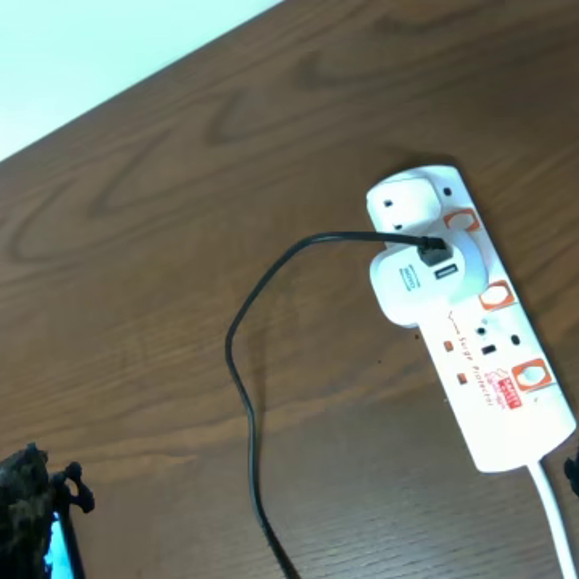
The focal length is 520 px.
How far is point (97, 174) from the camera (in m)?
0.507
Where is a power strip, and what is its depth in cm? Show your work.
Location: (447, 295)
Edges: (446, 393), (541, 348)
Size in the image = sqrt((541 - 446)^2 + (393 - 348)^2) = 105 px
True size: about 6.6 cm
Distance from the camera = focal length * true size / size in the image = 520 * 6.6 / 105 = 32.7 cm
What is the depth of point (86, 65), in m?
0.469
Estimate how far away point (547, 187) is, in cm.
36.8
